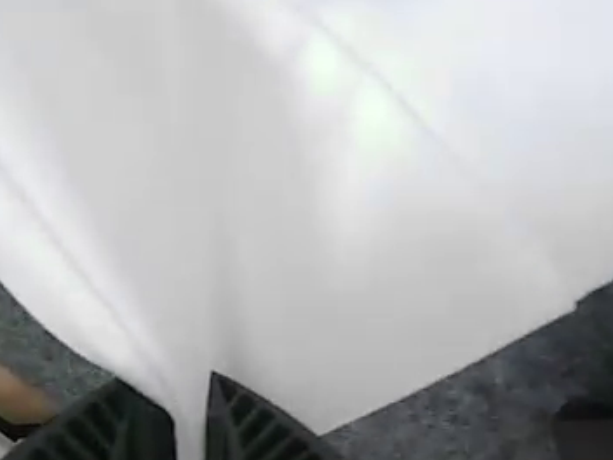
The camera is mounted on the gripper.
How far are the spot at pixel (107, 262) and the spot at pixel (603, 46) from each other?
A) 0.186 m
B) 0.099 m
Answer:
B
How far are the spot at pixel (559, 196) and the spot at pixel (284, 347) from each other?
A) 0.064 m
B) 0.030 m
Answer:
A
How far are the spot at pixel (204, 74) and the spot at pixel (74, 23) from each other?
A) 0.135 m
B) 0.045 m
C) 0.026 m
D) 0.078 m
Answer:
C
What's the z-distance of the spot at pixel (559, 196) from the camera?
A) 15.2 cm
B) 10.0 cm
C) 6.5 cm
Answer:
A
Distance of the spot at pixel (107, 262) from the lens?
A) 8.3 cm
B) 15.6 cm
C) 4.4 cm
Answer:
B
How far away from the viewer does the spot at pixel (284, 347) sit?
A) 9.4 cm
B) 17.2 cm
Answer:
B
